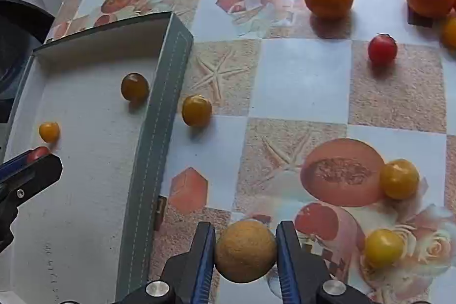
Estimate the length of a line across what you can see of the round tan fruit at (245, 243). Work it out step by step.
Real size ≈ 2.5 cm
Edges: (245, 218), (245, 283)
Size in pixels = 283 − 218 = 65 px
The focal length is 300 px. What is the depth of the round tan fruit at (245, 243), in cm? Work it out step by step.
Distance from the camera = focal length × real size ÷ size in pixels = 300 × 2.5 ÷ 65 = 11.5 cm
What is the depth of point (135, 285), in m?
0.182
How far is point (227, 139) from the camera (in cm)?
20.3
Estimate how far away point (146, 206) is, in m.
0.192
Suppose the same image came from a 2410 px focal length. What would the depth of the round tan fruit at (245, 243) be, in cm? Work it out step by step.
Distance from the camera = focal length × real size ÷ size in pixels = 2410 × 2.5 ÷ 65 = 92.7 cm
